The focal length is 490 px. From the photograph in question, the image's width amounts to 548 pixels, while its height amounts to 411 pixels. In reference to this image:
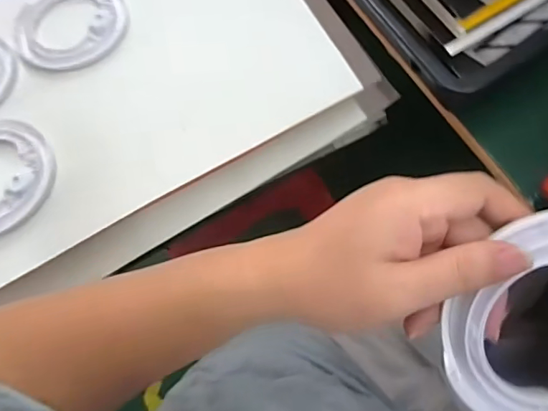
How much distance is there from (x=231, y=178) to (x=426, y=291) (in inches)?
16.18

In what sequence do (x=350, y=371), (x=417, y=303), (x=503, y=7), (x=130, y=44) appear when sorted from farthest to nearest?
(x=130, y=44)
(x=350, y=371)
(x=503, y=7)
(x=417, y=303)

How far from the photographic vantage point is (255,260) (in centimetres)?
27.1

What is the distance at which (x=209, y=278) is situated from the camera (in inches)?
11.20

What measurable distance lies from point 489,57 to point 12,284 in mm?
517

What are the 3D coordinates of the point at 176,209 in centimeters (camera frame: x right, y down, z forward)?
(-10.8, 0.2, 61.1)

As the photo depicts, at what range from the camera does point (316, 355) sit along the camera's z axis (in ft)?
1.72

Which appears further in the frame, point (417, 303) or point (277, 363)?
point (277, 363)

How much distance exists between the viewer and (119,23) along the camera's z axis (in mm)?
629

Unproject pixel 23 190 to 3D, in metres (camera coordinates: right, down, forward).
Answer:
(-0.254, -0.020, 0.569)

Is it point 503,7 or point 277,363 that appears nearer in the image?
point 503,7

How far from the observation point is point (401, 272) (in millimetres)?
238

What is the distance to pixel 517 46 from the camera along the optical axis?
1.334ft

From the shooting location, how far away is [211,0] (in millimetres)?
748

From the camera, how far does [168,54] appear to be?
75.0 cm

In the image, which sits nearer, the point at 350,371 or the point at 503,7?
the point at 503,7

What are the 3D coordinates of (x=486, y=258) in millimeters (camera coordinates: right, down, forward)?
(103, 26, 229)

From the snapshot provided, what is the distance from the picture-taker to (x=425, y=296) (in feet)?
0.78

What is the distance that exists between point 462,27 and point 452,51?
0.075ft

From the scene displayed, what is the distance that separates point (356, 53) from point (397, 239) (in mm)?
393

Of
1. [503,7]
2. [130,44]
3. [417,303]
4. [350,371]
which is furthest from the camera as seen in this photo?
[130,44]
